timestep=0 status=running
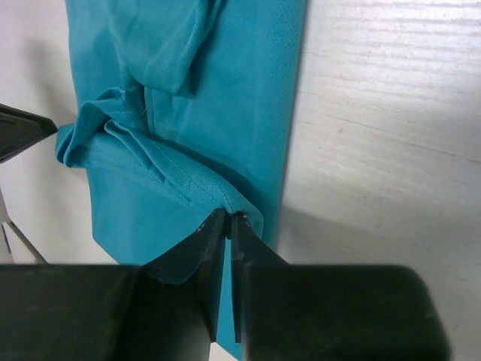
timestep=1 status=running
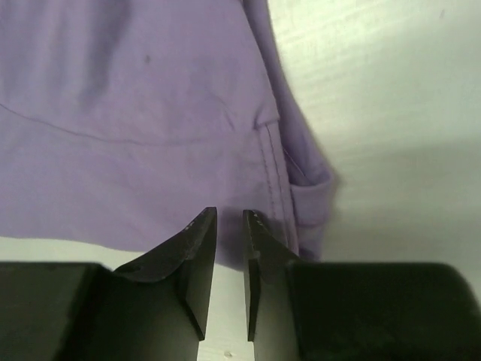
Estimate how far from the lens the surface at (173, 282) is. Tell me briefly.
The camera is 2.7 in from the surface at (173, 282).
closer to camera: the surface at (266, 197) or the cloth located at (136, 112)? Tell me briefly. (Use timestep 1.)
That would be the surface at (266, 197).
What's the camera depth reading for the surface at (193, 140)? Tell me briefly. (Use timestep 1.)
Approximately 6.6 in.
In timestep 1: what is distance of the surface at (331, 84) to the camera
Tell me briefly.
5.2 in from the camera.
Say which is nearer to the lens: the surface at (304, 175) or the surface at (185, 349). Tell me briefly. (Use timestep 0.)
Going with the surface at (185, 349).
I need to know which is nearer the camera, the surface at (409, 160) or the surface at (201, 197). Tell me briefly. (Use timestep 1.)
It's the surface at (409, 160).
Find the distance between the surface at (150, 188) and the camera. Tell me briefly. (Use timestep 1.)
The depth is 7.5 in.
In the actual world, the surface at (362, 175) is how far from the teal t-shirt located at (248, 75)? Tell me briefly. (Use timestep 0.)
Looks like 3.0 in.
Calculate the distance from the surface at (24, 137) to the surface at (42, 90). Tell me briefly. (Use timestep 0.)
Just about 4.3 in.
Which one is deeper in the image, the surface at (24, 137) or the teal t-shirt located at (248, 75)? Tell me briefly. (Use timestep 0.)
The surface at (24, 137), I'd say.
